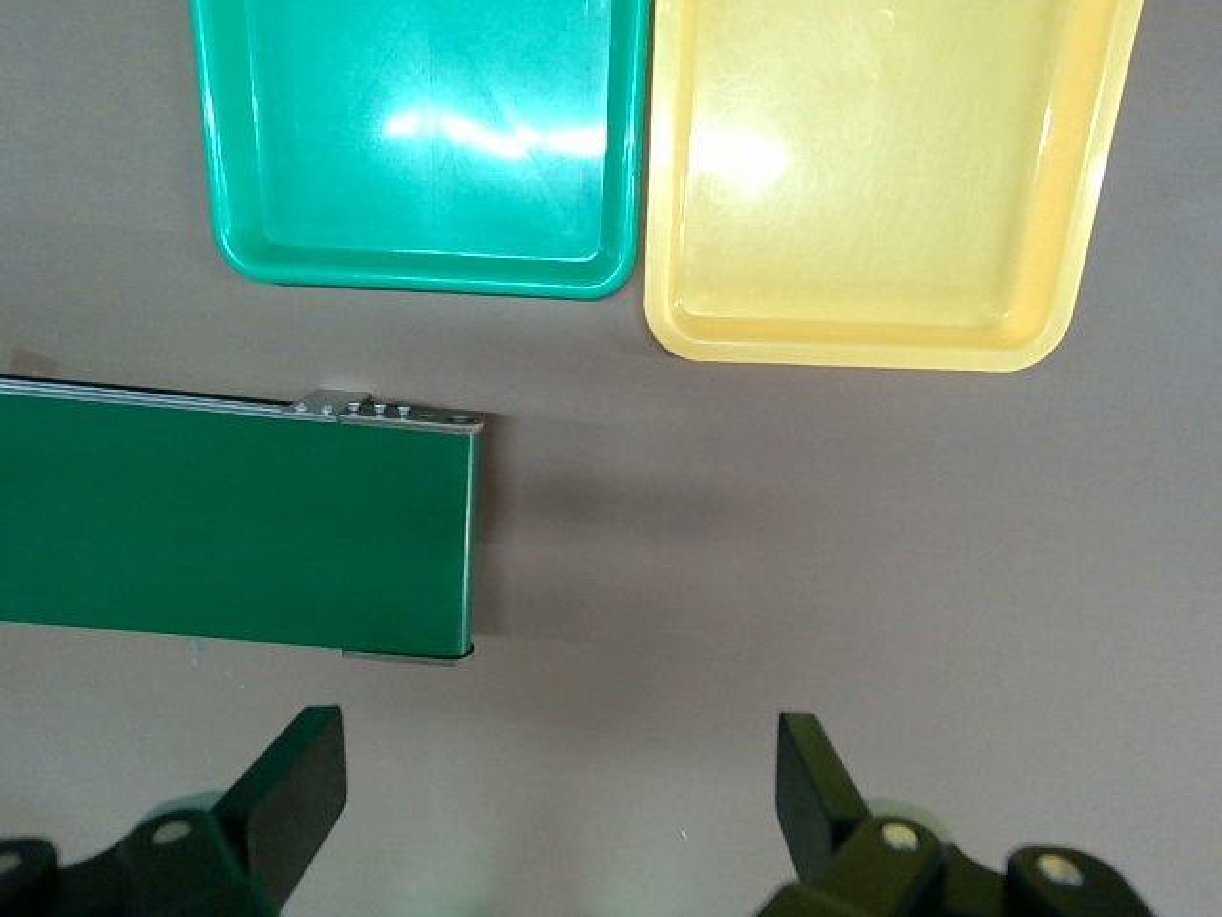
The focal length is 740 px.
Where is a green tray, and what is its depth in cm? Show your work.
Location: (413, 144)
Opposite edges: (207, 149), (640, 149)
Size in pixels = 640 − 207 = 433 px
Real size ≈ 25.1 cm
Depth = focal length × real size / size in pixels = 740 × 25.1 / 433 = 42.9 cm
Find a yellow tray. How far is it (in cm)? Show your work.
Location: (875, 172)
Opposite edges: (650, 171), (1099, 186)
Size in pixels = √((1099 − 650)² + (186 − 171)²) = 449 px
Real size ≈ 26.6 cm
Depth = focal length × real size / size in pixels = 740 × 26.6 / 449 = 43.8 cm
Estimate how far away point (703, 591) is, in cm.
53.8
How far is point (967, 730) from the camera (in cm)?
57.6
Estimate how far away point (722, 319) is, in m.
0.473
